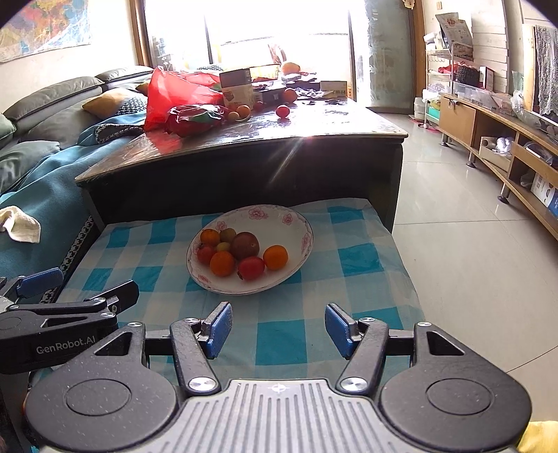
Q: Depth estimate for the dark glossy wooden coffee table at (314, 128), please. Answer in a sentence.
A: From where the picture was taken, the dark glossy wooden coffee table at (314, 128) is about 0.384 m away.
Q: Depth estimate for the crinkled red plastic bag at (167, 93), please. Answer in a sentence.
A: From where the picture was taken, the crinkled red plastic bag at (167, 93) is about 0.598 m away.
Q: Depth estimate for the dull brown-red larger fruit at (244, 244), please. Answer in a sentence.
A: From where the picture was taken, the dull brown-red larger fruit at (244, 244) is about 0.339 m away.
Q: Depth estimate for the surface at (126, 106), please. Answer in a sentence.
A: From where the picture was taken, the surface at (126, 106) is about 1.034 m away.
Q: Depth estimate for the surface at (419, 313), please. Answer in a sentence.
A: From where the picture was taken, the surface at (419, 313) is about 0.267 m away.
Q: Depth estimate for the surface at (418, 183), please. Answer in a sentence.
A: From where the picture was taken, the surface at (418, 183) is about 1.074 m away.
